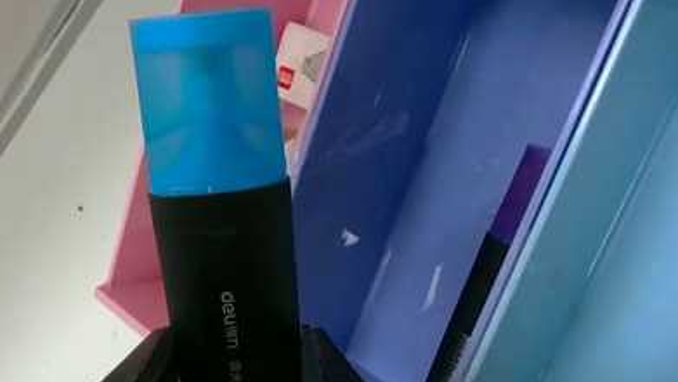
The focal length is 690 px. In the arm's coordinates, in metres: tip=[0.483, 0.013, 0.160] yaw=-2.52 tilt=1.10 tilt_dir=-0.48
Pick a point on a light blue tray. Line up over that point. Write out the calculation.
Light blue tray: at (654, 334)
Where the gripper would land: (478, 318)
Offset right in the picture ≈ 0.051 m
Offset up in the picture ≈ -0.004 m
Picture right, in the arm's axes = (cos(yaw), sin(yaw)) = (cos(-2.52), sin(-2.52)) = (-0.813, -0.582)
Picture up, in the arm's axes = (-sin(yaw), cos(yaw)) = (0.582, -0.813)
Move = offset right · picture right + offset up · picture up = 0.051 · (-0.813, -0.582) + (-0.004) · (0.582, -0.813) = (-0.044, -0.026) m
Target = tip + move = (0.483, 0.013) + (-0.044, -0.026) = (0.439, -0.013) m
Length of the move = √((-0.044)² + (-0.026)²) = 0.051 m
Lined up already (within 0.02 m)? 0.051 ≥ 0.02, so no
